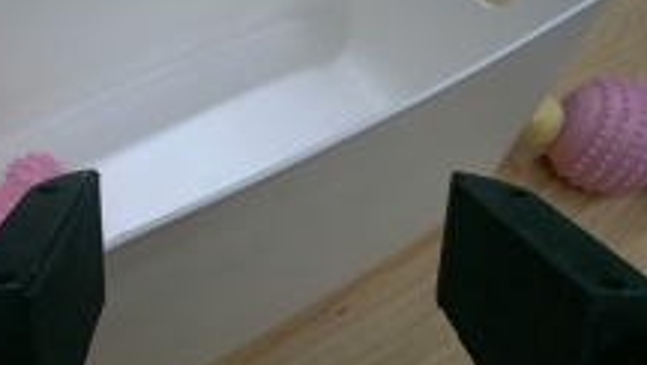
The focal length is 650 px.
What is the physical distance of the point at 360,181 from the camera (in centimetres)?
20.4

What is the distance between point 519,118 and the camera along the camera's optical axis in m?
0.267

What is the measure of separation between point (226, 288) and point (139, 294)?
0.043m

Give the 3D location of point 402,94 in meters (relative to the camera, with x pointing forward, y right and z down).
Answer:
(0.365, 0.041, -0.048)

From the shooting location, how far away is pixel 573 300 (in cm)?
7.8

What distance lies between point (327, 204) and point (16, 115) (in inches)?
7.79

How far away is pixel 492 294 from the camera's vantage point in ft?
0.309

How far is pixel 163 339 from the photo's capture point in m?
0.215

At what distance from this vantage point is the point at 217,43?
0.371 metres

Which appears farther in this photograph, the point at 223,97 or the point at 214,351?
the point at 223,97

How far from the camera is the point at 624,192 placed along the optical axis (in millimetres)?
351

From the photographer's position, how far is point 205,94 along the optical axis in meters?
0.357

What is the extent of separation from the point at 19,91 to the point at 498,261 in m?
0.284

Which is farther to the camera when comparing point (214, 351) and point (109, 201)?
point (109, 201)

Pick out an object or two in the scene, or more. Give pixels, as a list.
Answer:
- pink spiky toy [1,195]

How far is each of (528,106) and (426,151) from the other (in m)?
0.061

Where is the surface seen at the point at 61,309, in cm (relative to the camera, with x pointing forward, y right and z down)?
(7.6, -3.2, 1.6)

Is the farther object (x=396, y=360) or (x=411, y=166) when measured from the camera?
(x=396, y=360)
